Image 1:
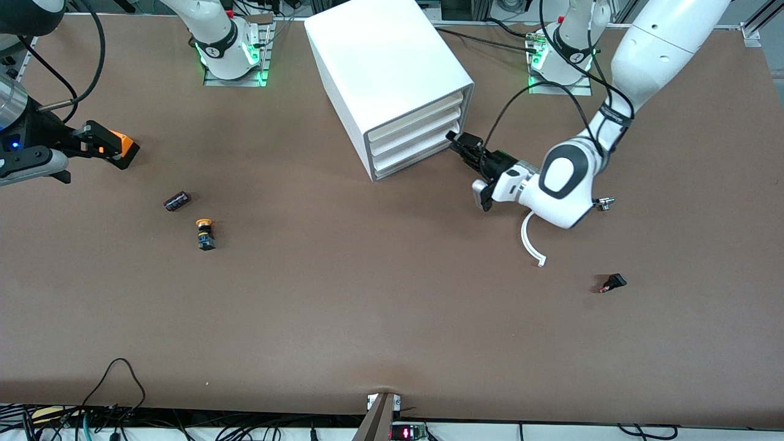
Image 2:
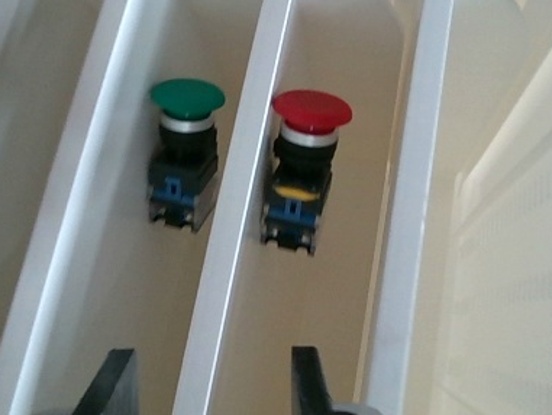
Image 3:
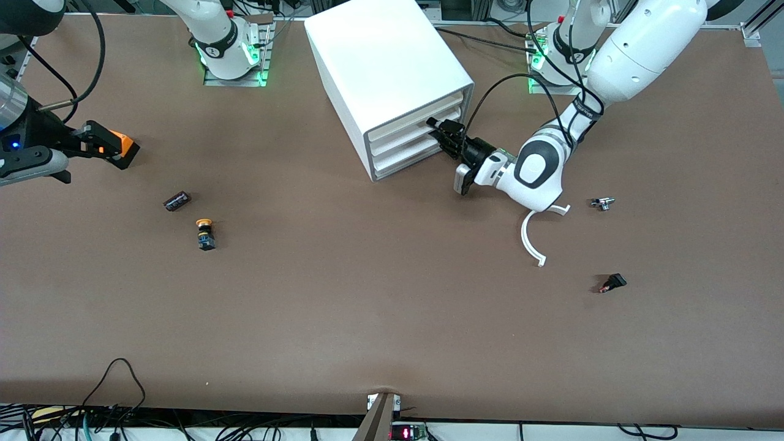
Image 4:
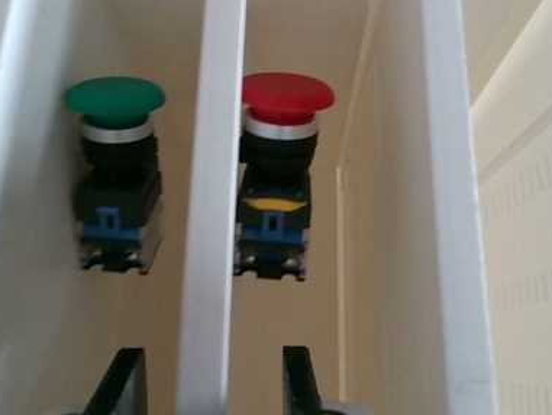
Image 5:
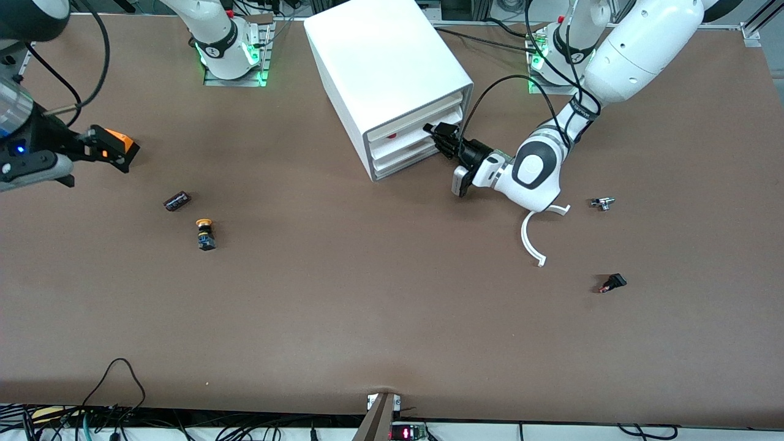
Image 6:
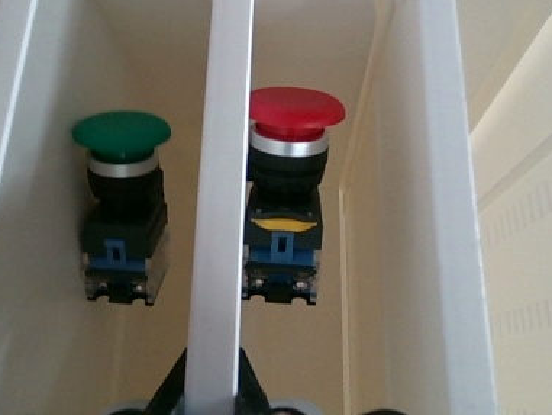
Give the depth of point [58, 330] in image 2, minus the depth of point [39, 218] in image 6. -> 42 millimeters
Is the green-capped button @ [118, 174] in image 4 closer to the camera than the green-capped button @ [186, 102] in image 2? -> yep
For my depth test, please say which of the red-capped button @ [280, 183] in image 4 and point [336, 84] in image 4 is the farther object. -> point [336, 84] in image 4
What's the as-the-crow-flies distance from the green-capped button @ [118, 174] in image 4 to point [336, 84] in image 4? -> approx. 122 millimeters
